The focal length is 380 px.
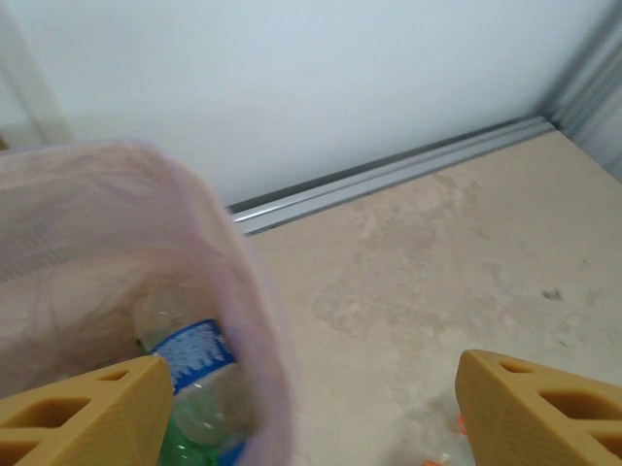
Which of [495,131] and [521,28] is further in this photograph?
[495,131]

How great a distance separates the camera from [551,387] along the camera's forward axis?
70 mm

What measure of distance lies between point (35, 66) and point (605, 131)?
96.7 cm

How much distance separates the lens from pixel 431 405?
454 mm

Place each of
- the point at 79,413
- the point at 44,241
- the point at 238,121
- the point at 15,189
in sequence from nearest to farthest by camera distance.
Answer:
1. the point at 79,413
2. the point at 15,189
3. the point at 44,241
4. the point at 238,121

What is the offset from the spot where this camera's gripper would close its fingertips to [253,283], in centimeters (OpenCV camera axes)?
(-2.8, -0.8, 9.6)

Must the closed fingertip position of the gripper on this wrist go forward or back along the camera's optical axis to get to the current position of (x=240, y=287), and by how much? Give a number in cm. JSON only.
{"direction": "forward", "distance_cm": 11.2}

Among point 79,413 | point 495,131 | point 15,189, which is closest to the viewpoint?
point 79,413

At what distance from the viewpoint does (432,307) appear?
528 millimetres

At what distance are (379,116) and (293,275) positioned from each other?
12.29 inches

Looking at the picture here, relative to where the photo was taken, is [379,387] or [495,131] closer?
[379,387]

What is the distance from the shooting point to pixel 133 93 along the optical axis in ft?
1.38

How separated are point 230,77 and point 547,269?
0.54 m

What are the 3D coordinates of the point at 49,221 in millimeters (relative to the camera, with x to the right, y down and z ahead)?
(-174, -6, 253)

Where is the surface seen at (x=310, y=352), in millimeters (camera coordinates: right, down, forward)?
(4, 153, 474)

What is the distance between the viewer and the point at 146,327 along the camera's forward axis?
0.32 m

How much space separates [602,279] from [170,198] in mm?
655

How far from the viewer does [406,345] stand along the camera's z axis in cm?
49.3

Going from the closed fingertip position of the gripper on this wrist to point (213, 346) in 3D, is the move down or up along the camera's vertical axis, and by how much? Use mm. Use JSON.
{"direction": "down", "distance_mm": 57}

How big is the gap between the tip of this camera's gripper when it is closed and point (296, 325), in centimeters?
40.8

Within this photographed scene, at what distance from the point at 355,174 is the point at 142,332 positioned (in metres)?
0.49

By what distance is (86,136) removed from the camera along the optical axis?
436 mm

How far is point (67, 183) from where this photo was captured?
0.23 m

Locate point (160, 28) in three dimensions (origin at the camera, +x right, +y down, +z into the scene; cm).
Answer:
(-14.7, -20.3, 37.8)

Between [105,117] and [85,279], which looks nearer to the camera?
[85,279]

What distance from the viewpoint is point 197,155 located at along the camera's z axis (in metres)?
0.53

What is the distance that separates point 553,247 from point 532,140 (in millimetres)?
264
